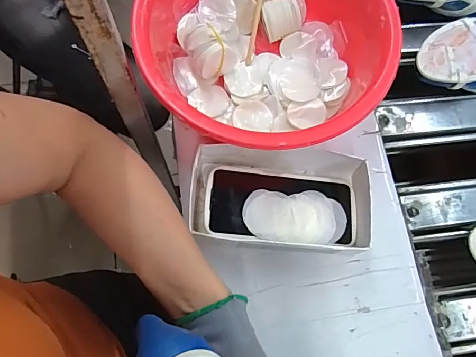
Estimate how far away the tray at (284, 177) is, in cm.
44.6
